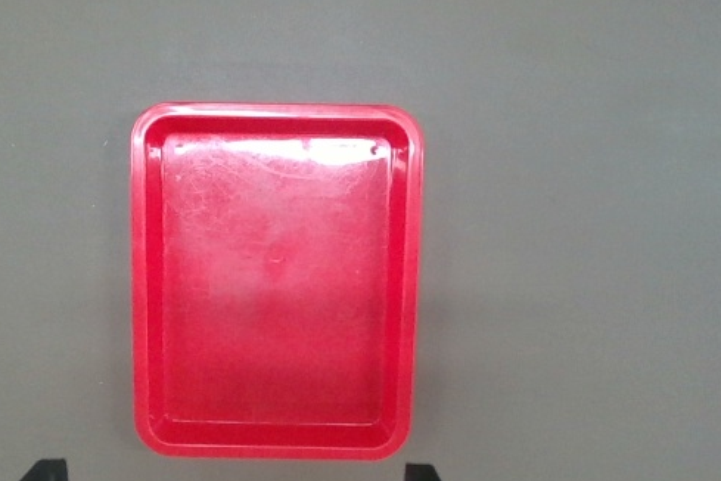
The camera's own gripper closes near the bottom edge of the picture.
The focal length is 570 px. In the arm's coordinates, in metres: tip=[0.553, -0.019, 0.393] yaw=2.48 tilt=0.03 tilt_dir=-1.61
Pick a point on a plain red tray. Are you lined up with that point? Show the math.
Plain red tray: pixel (277, 213)
Where the gripper would land: (272, 292)
Error right in the picture ≈ 0.006 m
Error up in the picture ≈ 0.077 m
Picture right, in the arm's axes = (cos(yaw), sin(yaw)) = (cos(2.48), sin(2.48)) = (-0.789, 0.614)
Picture up, in the arm's axes = (-sin(yaw), cos(yaw)) = (-0.614, -0.789)
Move = error right × picture right + error up × picture up = 0.006 × (-0.789, 0.614) + 0.077 × (-0.614, -0.789) = (-0.052, -0.057) m
New position = tip + move = (0.553, -0.019) + (-0.052, -0.057) = (0.501, -0.076) m
Length of the move = √((-0.052)² + (-0.057)²) = 0.077 m
Lined up (within 0.02 m)? 0.077 ≥ 0.02, so no
